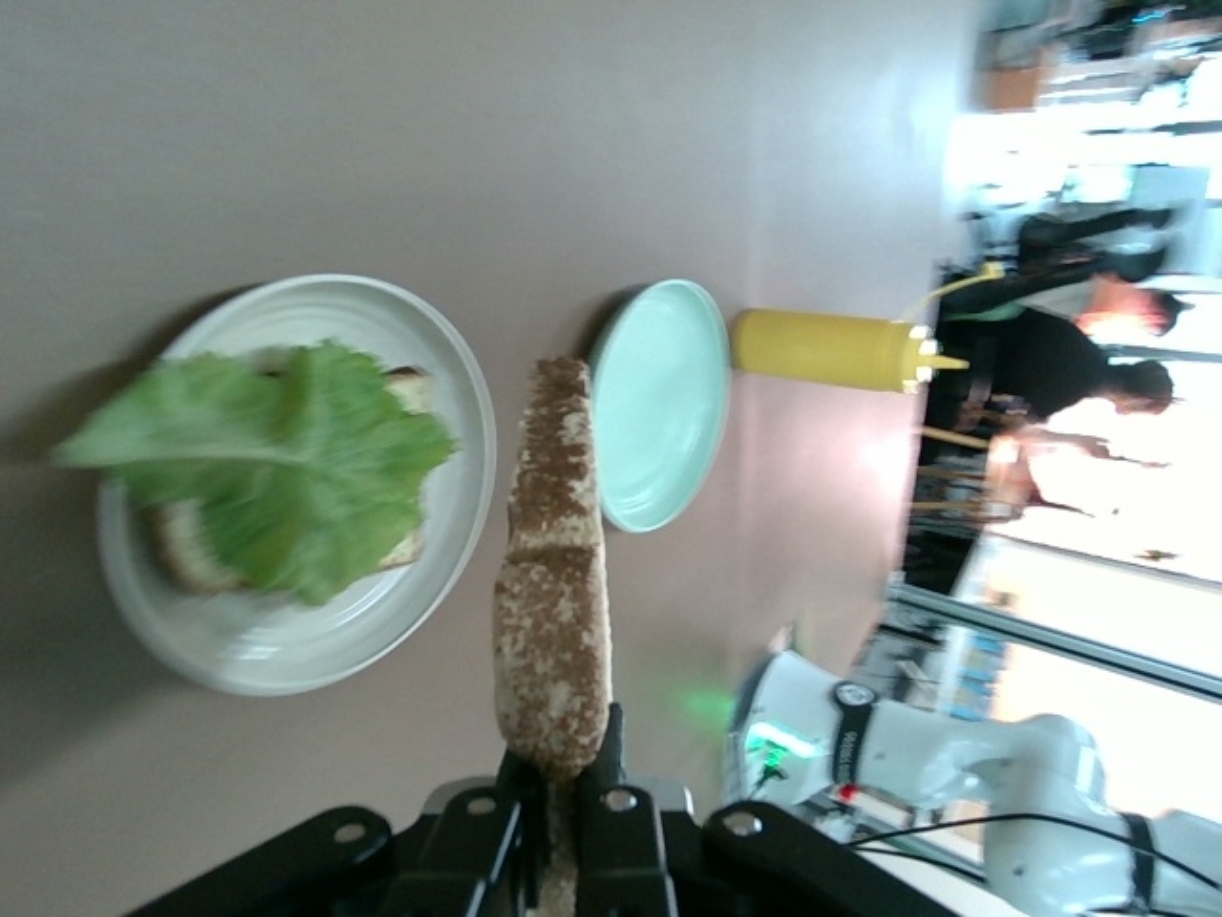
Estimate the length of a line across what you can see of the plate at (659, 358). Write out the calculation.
True size ≈ 20.2 cm
Edges: (661, 283), (661, 526)
Size in pixels = 526 − 283 = 243 px
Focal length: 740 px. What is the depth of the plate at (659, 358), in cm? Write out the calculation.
Distance = focal length × true size ÷ size in pixels = 740 × 20.2 ÷ 243 = 61.5 cm
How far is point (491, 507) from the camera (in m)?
0.48
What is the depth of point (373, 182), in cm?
36.7
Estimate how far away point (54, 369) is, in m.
0.27
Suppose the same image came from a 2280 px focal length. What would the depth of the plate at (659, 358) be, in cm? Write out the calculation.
Distance = focal length × true size ÷ size in pixels = 2280 × 20.2 ÷ 243 = 189.5 cm
